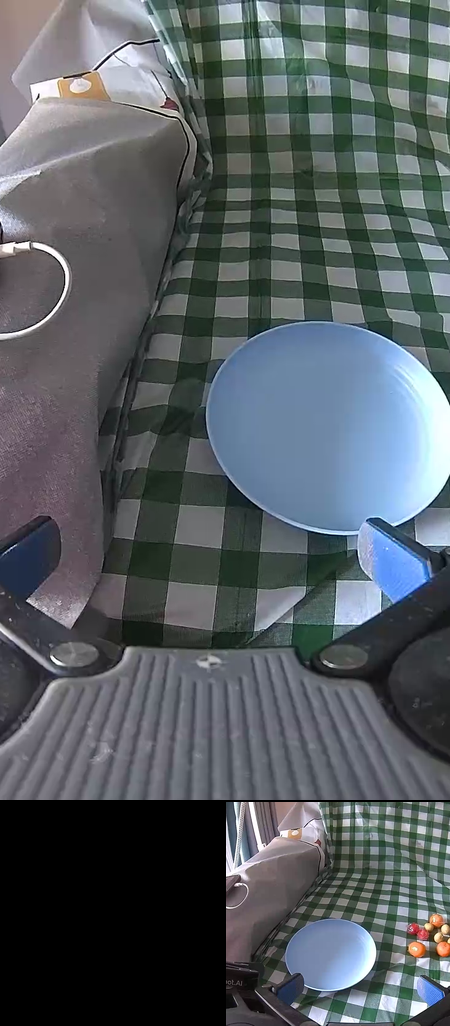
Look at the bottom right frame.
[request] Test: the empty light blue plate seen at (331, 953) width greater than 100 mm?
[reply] Yes
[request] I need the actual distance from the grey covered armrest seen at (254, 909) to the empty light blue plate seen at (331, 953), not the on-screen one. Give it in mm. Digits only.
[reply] 199
